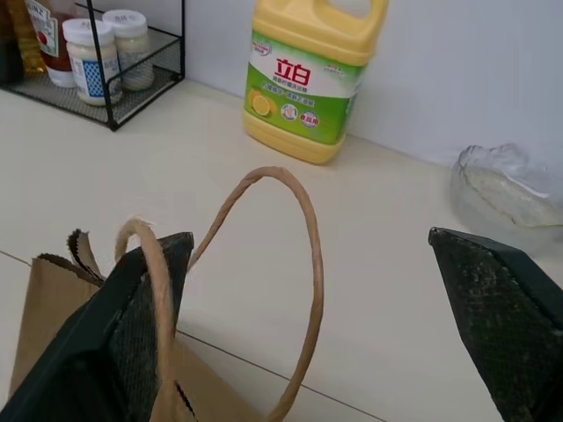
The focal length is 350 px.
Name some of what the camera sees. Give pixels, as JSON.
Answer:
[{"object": "glass bowl", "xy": [506, 188]}]

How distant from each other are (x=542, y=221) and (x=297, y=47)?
378 mm

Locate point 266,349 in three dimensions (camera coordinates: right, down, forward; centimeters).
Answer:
(-1.0, 11.7, 29.3)

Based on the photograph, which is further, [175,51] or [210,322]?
[175,51]

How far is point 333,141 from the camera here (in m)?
0.46

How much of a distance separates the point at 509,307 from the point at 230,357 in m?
0.25

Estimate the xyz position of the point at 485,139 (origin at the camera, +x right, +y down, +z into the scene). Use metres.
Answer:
(0.301, -0.104, 0.503)

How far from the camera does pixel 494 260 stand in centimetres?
7.3

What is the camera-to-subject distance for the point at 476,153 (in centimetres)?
49.6

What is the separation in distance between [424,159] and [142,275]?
559mm

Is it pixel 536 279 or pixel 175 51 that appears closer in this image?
pixel 536 279

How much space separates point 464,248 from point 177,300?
2.80 inches

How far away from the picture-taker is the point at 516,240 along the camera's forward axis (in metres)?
0.42

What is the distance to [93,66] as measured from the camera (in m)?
0.45

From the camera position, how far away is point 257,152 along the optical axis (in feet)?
1.62

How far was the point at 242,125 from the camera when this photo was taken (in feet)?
1.76

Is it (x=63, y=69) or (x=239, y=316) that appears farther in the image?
(x=63, y=69)

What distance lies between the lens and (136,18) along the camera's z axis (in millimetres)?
487
